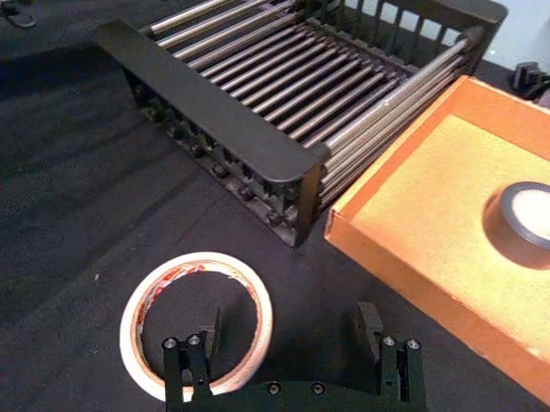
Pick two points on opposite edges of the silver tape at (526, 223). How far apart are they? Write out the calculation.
True span ≈ 5.8 cm
Edges: (516, 183), (516, 263)
Span in pixels = 263 − 183 = 80 px
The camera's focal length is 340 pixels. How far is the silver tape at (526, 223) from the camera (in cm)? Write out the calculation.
Distance = focal length × true span / span in pixels = 340 × 5.8 / 80 = 24.6 cm
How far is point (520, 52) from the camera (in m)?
0.359
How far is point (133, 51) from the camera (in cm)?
24.4
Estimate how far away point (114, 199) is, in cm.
27.5
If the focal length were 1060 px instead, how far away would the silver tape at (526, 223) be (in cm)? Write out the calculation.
Distance = focal length × true span / span in pixels = 1060 × 5.8 / 80 = 76.8 cm
